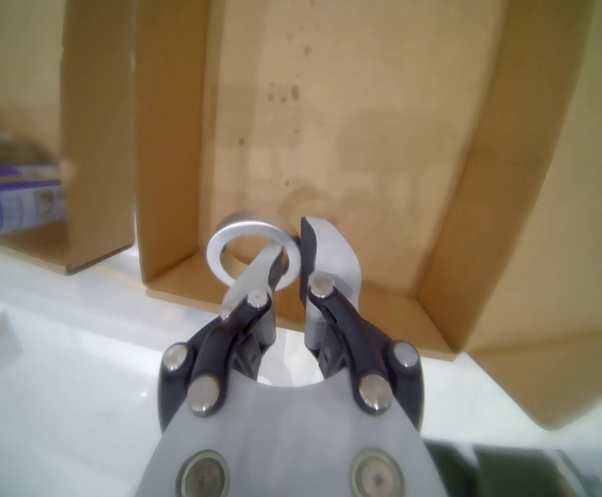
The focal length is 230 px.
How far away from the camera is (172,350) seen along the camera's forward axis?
71 mm

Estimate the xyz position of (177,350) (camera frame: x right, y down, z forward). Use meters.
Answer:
(-0.037, 0.035, 0.071)

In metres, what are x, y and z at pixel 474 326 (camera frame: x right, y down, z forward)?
(0.108, 0.051, 0.129)

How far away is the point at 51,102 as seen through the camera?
0.183m

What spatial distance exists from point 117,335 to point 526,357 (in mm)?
384

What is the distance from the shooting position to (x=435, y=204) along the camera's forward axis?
17.1cm

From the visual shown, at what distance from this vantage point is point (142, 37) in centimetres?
11.0

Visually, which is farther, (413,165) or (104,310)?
(104,310)

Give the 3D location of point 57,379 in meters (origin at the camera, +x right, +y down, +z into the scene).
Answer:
(-0.338, 0.198, 0.297)

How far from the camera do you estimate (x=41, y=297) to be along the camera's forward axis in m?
0.256

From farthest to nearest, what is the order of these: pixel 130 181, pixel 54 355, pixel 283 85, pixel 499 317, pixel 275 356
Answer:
pixel 54 355 > pixel 275 356 > pixel 130 181 > pixel 283 85 > pixel 499 317

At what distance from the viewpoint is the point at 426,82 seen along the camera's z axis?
147 mm

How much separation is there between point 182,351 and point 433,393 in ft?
0.897

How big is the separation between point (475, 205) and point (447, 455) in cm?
32.3

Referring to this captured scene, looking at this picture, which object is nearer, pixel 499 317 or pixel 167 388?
pixel 167 388

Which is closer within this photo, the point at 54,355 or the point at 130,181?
the point at 130,181

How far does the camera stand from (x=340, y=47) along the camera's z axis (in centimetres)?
14.8

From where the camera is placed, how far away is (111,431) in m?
0.283

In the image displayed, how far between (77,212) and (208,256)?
105 millimetres

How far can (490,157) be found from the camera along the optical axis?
0.137 meters

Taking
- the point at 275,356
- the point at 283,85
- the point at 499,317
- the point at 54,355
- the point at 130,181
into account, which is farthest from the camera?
the point at 54,355

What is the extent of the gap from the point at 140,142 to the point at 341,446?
0.160 meters
